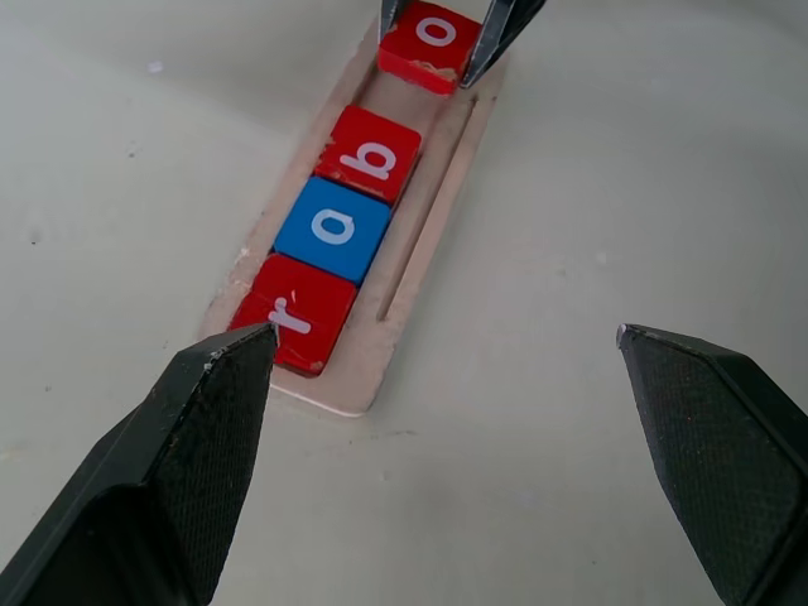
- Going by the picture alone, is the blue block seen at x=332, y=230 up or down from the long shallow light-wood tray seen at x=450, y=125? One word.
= down
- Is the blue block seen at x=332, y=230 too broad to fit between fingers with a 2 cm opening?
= yes
